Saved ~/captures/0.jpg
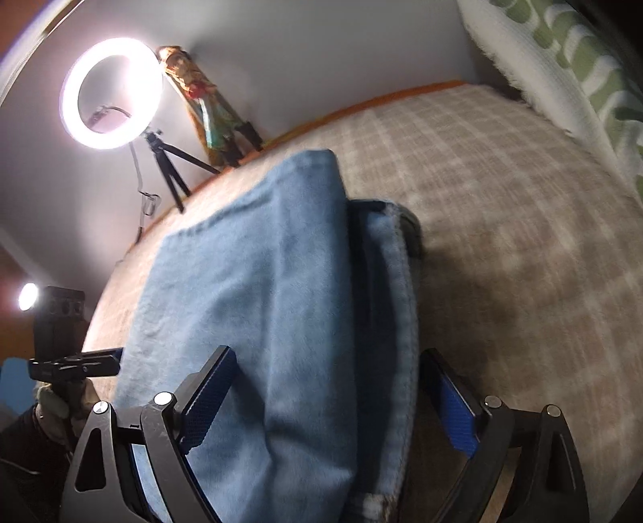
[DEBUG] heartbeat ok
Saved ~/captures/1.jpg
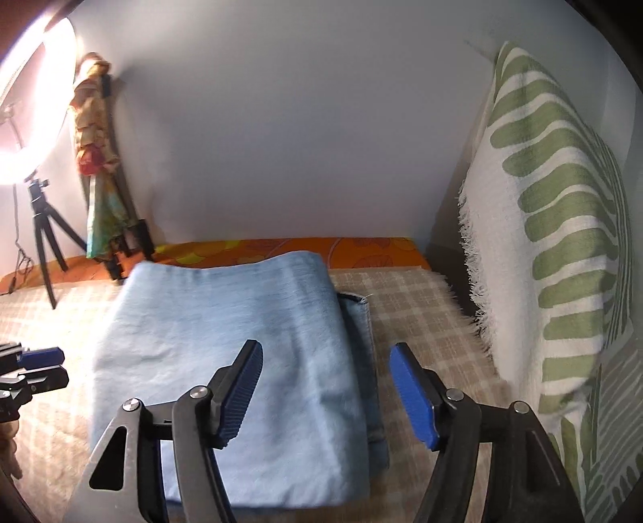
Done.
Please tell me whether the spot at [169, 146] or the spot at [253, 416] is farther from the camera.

spot at [169, 146]

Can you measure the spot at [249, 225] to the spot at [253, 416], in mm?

286

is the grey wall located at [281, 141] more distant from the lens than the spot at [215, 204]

no

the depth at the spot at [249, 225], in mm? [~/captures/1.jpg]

368

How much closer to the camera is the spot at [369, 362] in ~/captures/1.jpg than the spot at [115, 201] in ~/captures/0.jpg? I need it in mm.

372

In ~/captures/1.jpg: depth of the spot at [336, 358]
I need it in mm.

190

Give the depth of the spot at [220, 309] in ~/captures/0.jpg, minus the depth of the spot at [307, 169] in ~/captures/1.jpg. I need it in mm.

-187

